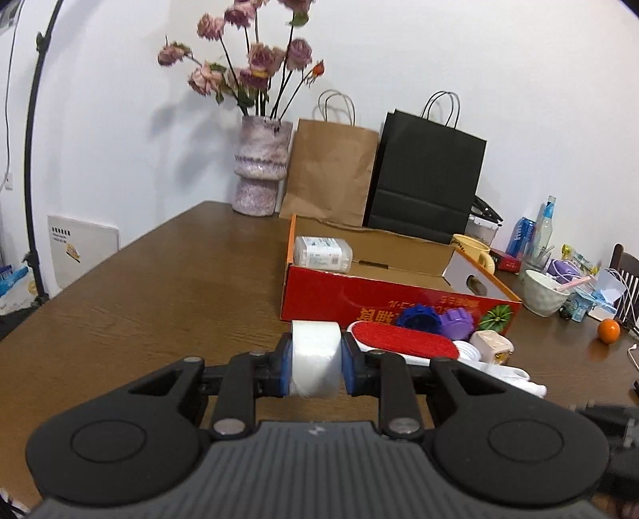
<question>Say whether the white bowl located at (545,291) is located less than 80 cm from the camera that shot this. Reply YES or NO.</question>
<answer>YES</answer>
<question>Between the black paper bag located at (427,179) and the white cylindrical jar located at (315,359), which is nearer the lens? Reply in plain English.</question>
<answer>The nearer one is the white cylindrical jar.</answer>
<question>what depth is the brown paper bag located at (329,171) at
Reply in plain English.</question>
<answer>70.1 cm.</answer>
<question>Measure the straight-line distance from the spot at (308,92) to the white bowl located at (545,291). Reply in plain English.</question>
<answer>My estimate is 72.7 cm.</answer>
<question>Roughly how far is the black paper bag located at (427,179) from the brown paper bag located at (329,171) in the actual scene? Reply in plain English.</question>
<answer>23.7 cm or so.</answer>
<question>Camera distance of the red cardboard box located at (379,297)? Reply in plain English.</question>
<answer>That's 32.3 cm.</answer>
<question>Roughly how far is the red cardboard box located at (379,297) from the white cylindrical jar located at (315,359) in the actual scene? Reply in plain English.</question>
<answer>Around 20.7 cm, point to point.</answer>
